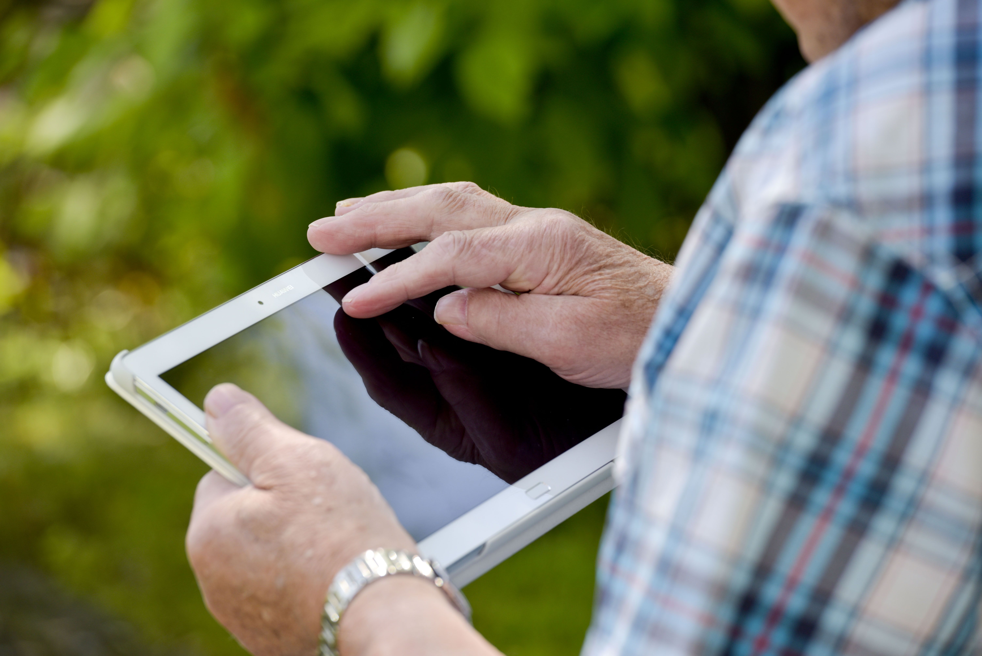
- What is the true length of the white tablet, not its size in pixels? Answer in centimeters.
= 23.0
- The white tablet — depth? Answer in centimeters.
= 65.5
